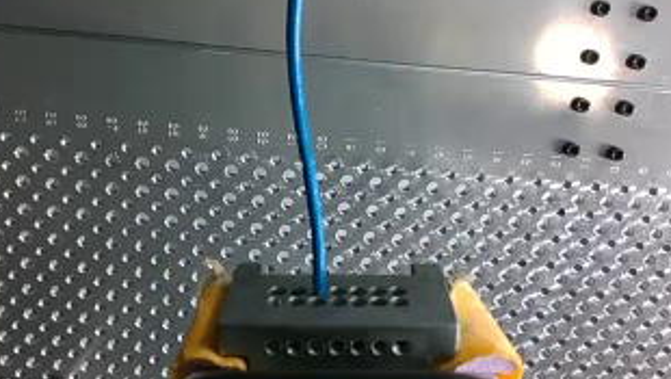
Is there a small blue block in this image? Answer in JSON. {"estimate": false}
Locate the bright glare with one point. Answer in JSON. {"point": [559, 44]}
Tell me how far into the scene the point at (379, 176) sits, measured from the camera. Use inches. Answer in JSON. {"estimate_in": 17.6}
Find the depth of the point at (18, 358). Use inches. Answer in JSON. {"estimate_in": 18.9}
